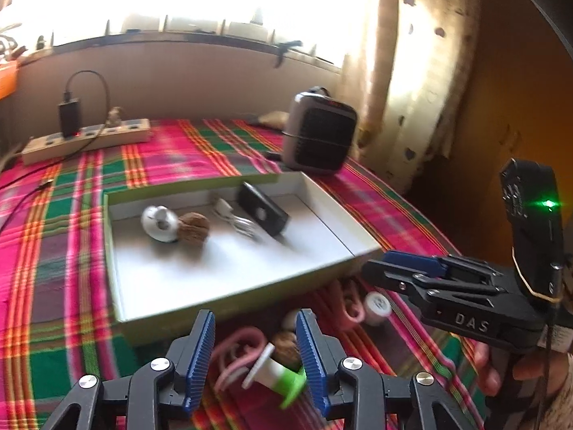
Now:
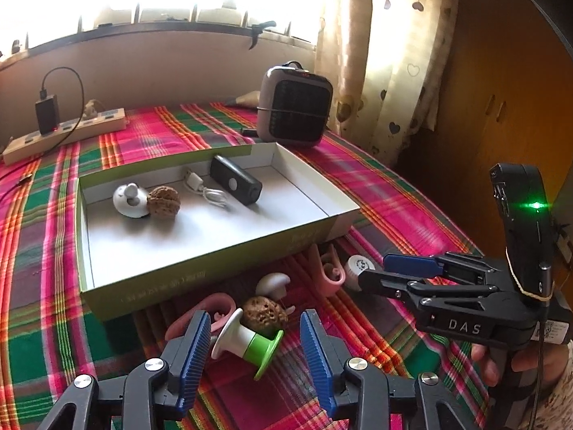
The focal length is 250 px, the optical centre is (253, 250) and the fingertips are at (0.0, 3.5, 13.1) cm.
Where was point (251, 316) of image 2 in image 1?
[280, 350]
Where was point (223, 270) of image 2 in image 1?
[254, 304]
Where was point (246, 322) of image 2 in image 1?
[275, 356]
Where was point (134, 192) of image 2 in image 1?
[164, 216]
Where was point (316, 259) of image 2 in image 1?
[337, 295]
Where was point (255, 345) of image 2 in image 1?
[283, 378]
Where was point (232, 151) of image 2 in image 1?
[260, 178]
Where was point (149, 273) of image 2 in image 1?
[186, 307]
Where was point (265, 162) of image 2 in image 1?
[289, 190]
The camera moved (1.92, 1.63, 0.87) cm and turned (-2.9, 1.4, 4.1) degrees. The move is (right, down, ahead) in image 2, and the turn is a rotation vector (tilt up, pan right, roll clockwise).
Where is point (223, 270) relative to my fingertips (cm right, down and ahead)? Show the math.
In image 1: (254, 304)
Lens distortion: small
With the camera's turn undone = (254, 304) rotated by (2.9, -1.4, -4.1) degrees = (251, 291)
Shift in x = 251 − 223 = 28 px
Pixels from centre = 251 − 253 = -2 px
Depth = (focal length × move right − pixels from centre × move ahead) ÷ shift = (250 × 1.92 − (-2) × 0.87) ÷ 28 = (480 − (-1.74)) ÷ 28 = 481.74 ÷ 28 = 17.2 cm
Right of the camera = (x − centre x) × depth ÷ focal length = (223 − 253) × 17.2 ÷ 250 = -2.1 cm
Down from the camera = (y − centre y) × depth ÷ focal length = (270 − 250) × 17.2 ÷ 250 = 1.4 cm
Offset = (right, down, depth) − fingertips = (-2.1, 1.4, 17.2) − (0.0, 3.5, 13.1) = (-2.1, -2.1, 4.1) cm
Between the fingers? no
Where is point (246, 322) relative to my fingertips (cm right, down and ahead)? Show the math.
In image 1: (275, 356)
Lens distortion: too large to triangulate
Depth ≈ 14.5 cm
Right of the camera = (x − centre x) × depth ÷ focal length = (246 − 253) × 14.5 ÷ 250 = -0.4 cm
Down from the camera = (y − centre y) × depth ÷ focal length = (322 − 250) × 14.5 ÷ 250 = 4.2 cm
Offset = (right, down, depth) − fingertips = (-0.4, 4.2, 14.5) − (0.0, 3.5, 13.1) = (-0.4, 0.7, 1.4) cm
Between the fingers? maybe
